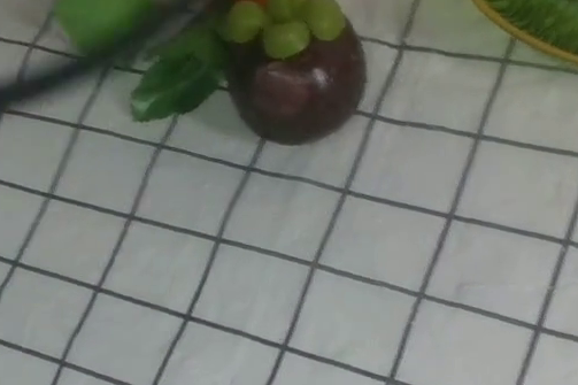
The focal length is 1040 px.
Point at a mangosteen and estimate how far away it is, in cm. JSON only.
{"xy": [295, 56], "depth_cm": 44.5}
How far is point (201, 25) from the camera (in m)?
0.49
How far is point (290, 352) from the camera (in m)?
0.45
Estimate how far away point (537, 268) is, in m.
0.43
